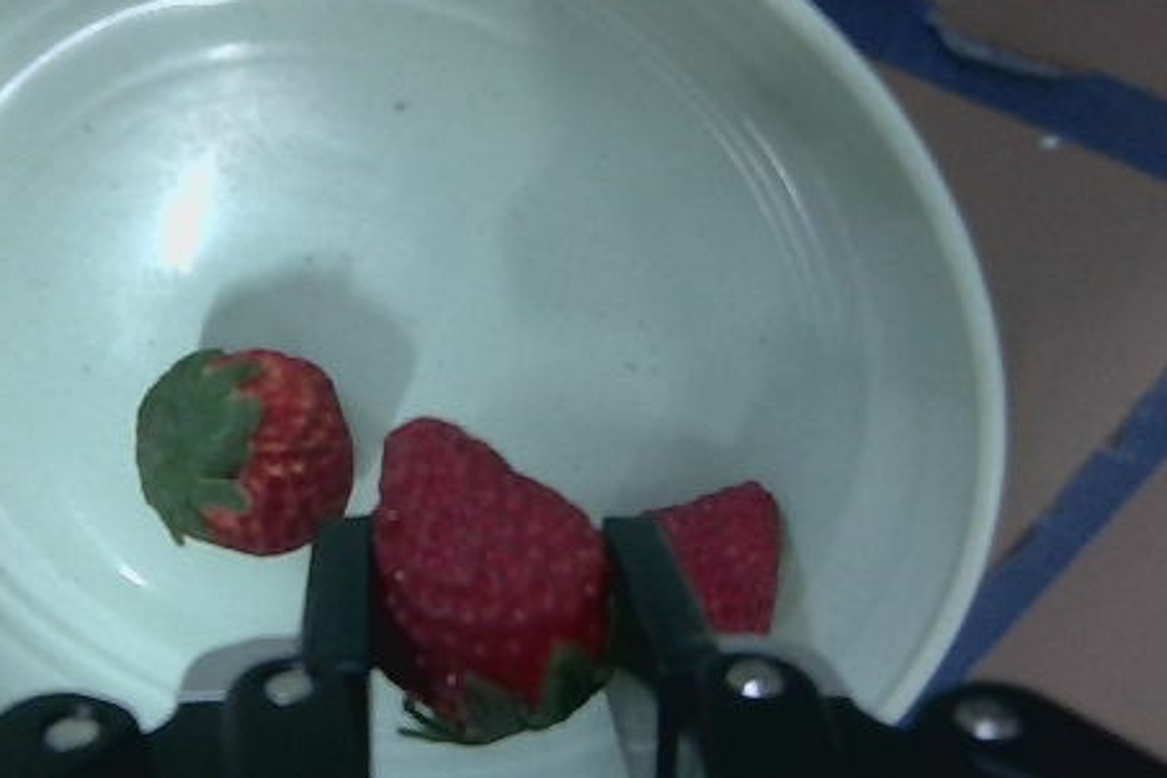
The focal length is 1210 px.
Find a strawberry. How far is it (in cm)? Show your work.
Pixel: (243, 434)
Endpoints: (137, 452), (351, 452)
Span in the image = 351 - 137 = 214 px
Real span ~ 3.1 cm
Depth = focal length * real span / span in the image = 1210 * 3.1 / 214 = 17.5 cm
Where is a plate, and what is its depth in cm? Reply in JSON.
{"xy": [336, 68], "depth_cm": 16.5}
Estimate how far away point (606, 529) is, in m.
0.151
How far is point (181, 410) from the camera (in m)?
0.172
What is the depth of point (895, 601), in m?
0.177
